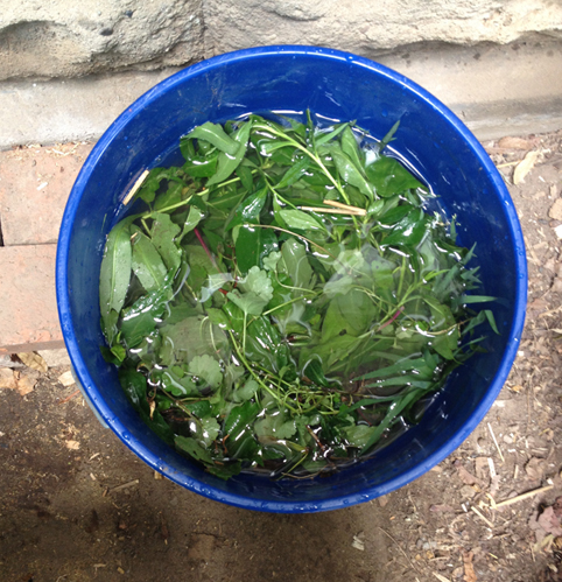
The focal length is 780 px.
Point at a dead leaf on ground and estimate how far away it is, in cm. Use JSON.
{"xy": [514, 144], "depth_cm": 63.0}
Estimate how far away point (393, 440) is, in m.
0.532
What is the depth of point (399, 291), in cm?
53.2
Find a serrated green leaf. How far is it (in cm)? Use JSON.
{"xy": [114, 273], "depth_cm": 51.3}
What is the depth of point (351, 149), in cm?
53.0
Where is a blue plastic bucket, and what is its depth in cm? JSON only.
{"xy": [337, 103], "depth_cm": 53.4}
